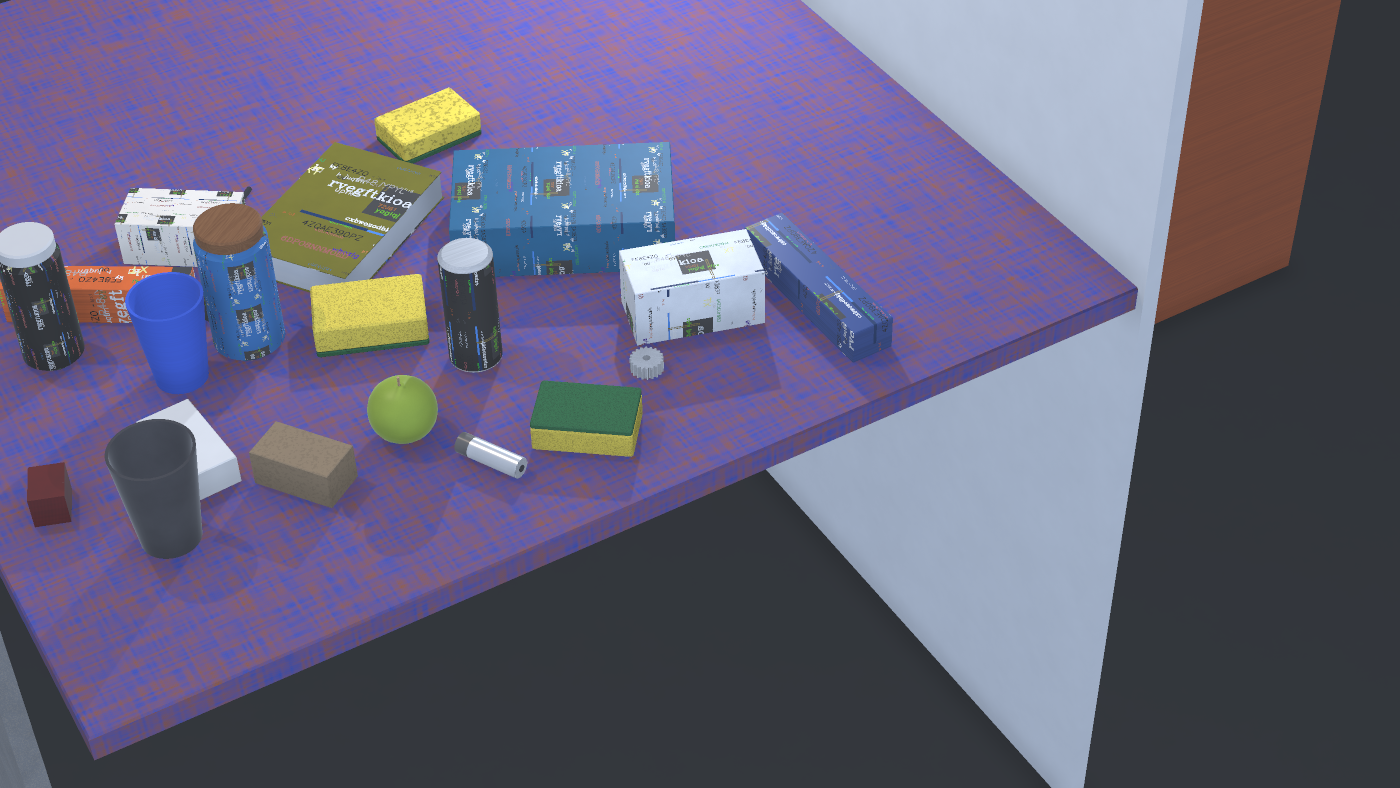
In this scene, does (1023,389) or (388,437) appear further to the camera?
(1023,389)

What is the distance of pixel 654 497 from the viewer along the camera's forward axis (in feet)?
7.039

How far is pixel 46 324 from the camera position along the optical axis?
2242mm

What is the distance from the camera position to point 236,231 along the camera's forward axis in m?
2.205

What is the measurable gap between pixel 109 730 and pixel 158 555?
19.9 cm

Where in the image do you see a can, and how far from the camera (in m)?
(470, 304), 2.212 m

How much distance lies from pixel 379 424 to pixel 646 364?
0.272 meters

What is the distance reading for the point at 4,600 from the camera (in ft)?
10.542

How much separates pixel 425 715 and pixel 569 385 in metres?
0.973

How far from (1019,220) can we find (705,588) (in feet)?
3.119

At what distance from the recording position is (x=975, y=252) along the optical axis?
7.883ft

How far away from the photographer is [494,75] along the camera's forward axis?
8.720 ft

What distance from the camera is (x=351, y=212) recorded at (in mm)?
2414

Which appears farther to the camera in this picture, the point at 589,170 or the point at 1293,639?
the point at 1293,639

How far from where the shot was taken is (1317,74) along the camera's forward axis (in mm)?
3445

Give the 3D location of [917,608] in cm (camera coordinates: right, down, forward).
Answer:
(29.3, 28.9, 309.8)

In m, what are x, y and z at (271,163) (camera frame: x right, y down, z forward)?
(-0.472, -0.254, 2.539)
